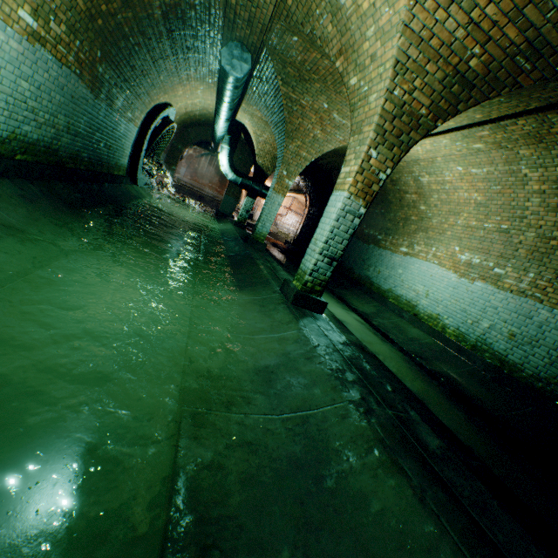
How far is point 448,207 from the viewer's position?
812 centimetres

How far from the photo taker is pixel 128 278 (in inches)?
150

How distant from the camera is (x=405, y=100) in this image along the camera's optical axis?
365cm

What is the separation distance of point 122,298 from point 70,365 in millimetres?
1326

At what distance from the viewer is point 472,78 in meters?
3.46

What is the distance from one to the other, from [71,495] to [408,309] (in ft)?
29.5

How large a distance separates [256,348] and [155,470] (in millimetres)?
1590

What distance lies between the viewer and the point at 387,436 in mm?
2037

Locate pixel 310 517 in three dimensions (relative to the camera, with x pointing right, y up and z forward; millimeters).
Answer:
(170, -1275, 1491)

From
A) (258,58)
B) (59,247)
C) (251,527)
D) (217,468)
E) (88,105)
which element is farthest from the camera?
(258,58)

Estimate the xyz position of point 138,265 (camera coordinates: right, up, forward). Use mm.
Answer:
(-2234, 214, 4426)

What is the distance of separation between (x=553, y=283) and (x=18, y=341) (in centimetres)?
826

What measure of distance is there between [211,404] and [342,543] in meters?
1.13

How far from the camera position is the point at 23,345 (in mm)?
1992

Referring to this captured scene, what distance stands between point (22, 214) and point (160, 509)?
4.13 metres

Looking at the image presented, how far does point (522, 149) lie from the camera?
216 inches

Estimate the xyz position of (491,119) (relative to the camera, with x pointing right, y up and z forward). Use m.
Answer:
(3.89, 2.93, 5.11)

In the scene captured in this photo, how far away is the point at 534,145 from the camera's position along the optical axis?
5.22 m

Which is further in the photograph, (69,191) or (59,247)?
(69,191)

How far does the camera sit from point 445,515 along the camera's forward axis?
1.54 m

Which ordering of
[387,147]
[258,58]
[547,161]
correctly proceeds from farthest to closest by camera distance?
[258,58] → [547,161] → [387,147]

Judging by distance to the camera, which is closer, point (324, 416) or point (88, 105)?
point (324, 416)

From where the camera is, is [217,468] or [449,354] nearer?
[217,468]
